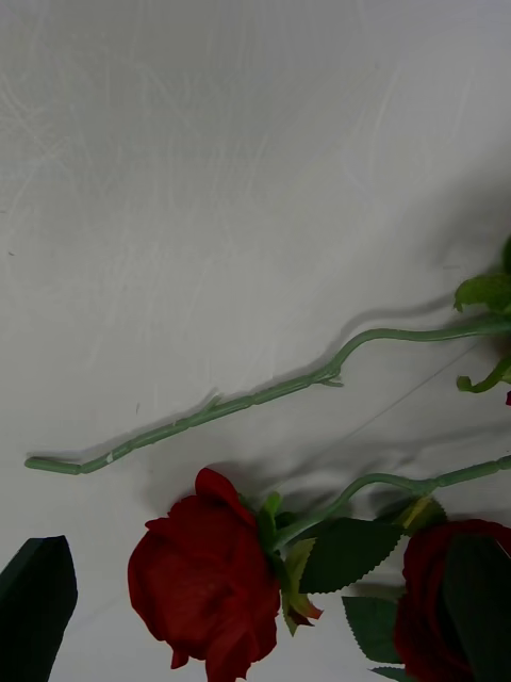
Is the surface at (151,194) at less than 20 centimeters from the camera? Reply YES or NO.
YES
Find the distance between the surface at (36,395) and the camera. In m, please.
About 0.203 meters.
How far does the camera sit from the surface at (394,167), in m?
Roughly 0.155 meters from the viewpoint.
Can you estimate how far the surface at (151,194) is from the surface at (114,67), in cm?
About 4.3 centimeters apart.
